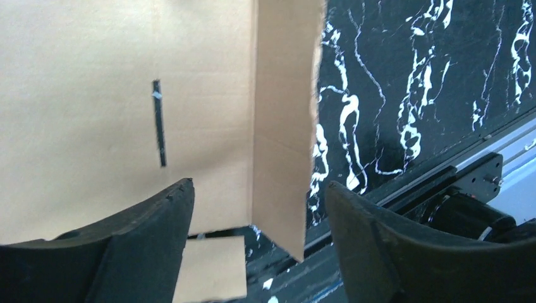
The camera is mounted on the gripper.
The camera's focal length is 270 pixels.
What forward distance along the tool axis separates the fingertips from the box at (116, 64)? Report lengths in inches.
2.5 in
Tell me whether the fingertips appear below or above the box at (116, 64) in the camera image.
below
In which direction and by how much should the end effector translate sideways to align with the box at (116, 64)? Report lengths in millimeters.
left 85 mm
